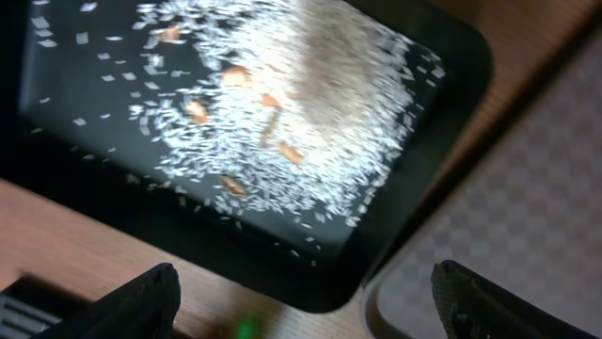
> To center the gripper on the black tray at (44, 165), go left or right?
left
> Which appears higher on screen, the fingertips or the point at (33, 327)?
the fingertips
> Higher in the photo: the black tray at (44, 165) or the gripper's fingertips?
the black tray at (44, 165)
